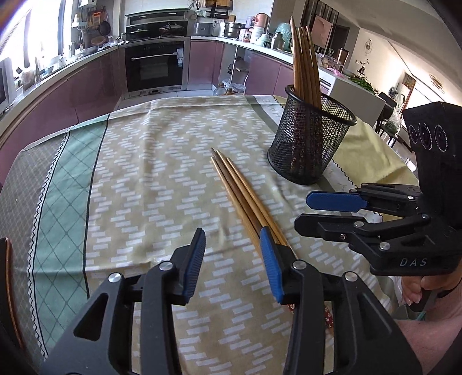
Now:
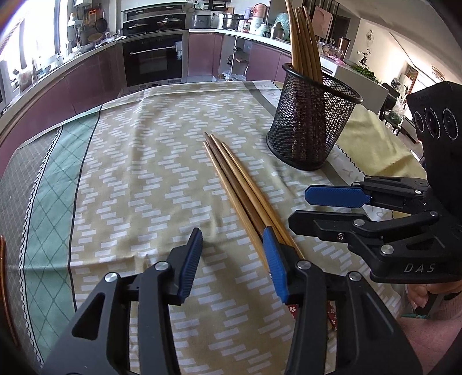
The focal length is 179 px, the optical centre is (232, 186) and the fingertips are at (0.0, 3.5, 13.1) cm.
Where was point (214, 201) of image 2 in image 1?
[222, 213]
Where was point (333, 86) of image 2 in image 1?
[330, 109]
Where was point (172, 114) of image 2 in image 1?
[179, 128]
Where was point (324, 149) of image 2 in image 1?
[320, 165]
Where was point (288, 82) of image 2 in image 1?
[290, 104]
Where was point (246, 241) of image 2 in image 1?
[250, 248]
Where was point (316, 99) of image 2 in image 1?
[314, 119]
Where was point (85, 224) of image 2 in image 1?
[99, 231]
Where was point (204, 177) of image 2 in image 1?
[212, 190]
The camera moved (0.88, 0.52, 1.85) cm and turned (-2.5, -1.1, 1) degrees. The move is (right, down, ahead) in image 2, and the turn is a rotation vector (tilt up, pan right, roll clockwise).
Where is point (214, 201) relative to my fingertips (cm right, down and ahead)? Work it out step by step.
In image 1: (222, 213)
Lens distortion: small
With the camera's turn undone = (222, 213) rotated by (2.5, 1.1, -1) degrees = (226, 205)
Parallax in x = 226 - 214 = 12 px
Pixels from centre = 226 - 232 = -6 px
Depth = (focal length × move right - pixels from centre × move ahead) / parallax = (179 × 0.88 - (-6) × 1.85) / 12 = (157.52 - (-11.1)) / 12 = 168.62 / 12 = 14.1 cm
Right of the camera = (x - centre x) × depth / focal length = (214 - 232) × 14.1 / 179 = -1.4 cm
Down from the camera = (y - centre y) × depth / focal length = (201 - 186) × 14.1 / 179 = 1.2 cm
From the fingertips = (right, down, depth) - fingertips = (-1.4, 1.2, 14.1) - (0.0, 3.5, 13.1) = (-1.4, -2.3, 1.0) cm
Would closing now pinch that exact spot? no
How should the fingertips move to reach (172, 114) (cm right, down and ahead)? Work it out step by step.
In image 1: (179, 128)
Lens distortion: too large to triangulate
Estimated depth ≈ 22.8 cm
Right of the camera ≈ -8.5 cm
Down from the camera ≈ -10.3 cm
From the fingertips = (right, down, depth) - fingertips = (-8.5, -10.3, 22.8) - (0.0, 3.5, 13.1) = (-8.5, -13.8, 9.7) cm
Would closing now pinch that exact spot? no
